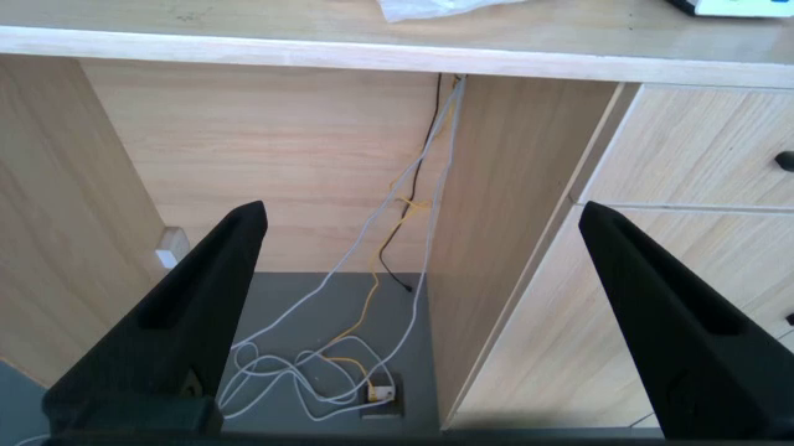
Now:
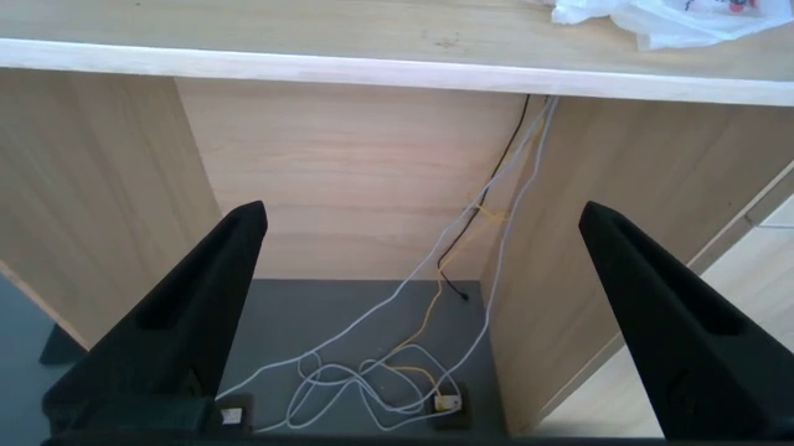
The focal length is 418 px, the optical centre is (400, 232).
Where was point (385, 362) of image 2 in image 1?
[321, 353]
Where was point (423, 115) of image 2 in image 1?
[338, 104]
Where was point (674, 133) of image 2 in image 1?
[532, 114]
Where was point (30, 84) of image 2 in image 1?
out of view
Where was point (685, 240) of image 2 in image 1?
[535, 224]
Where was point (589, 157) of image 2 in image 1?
[485, 143]
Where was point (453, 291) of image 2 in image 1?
[397, 283]
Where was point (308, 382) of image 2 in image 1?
[243, 372]
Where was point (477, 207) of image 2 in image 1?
[409, 198]
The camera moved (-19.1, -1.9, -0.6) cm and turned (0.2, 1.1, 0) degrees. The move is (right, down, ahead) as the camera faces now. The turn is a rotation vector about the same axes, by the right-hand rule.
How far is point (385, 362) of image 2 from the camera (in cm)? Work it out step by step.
Match in image 1: (321, 353)
Lens distortion: small
With the camera's turn undone = (321, 353) rotated by (-0.2, -1.1, 0) degrees = (313, 355)
Shift in x = 313 - 385 = -72 px
Pixels from centre = 313 - 400 = -87 px
Depth = (focal length × move right - pixels from centre × move ahead) / shift = (418 × (-19.1) - (-87) × (-0.6)) / (-72) = (-7983.8 - 52.2) / (-72) = -8036 / (-72) = 111.6 cm
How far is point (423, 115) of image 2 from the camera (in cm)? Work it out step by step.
Match in image 1: (338, 104)
Lens distortion: small
With the camera's turn undone = (338, 104) rotated by (-0.2, -1.1, 0) degrees = (330, 105)
Shift in x = 330 - 423 = -93 px
Pixels from centre = 330 - 400 = -70 px
Depth = (focal length × move right - pixels from centre × move ahead) / shift = (418 × (-19.1) - (-70) × (-0.6)) / (-93) = (-7983.8 - 42) / (-93) = -8025.8 / (-93) = 86.3 cm
